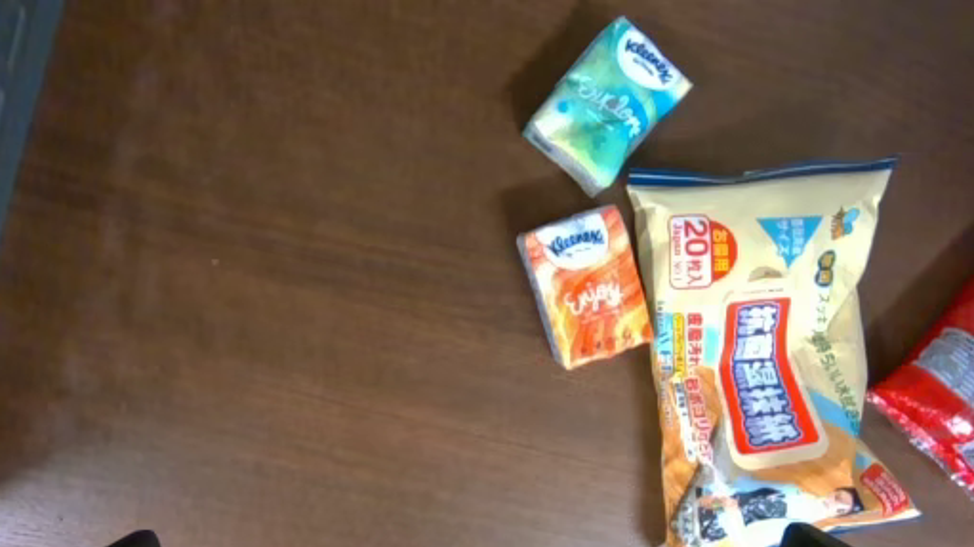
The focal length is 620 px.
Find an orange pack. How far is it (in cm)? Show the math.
Position in the image: (578, 258)
Opposite edges: (566, 220), (609, 354)
Span in the image = sqrt((609 - 566)**2 + (354 - 220)**2) = 141 px
Actual span ~ 7.3 cm
Depth = focal length * actual span / span in the image = 620 * 7.3 / 141 = 32.1 cm
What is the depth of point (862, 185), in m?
0.320
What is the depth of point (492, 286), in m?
0.340
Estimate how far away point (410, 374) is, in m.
0.339
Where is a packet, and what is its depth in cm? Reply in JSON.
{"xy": [755, 239], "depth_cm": 31.9}
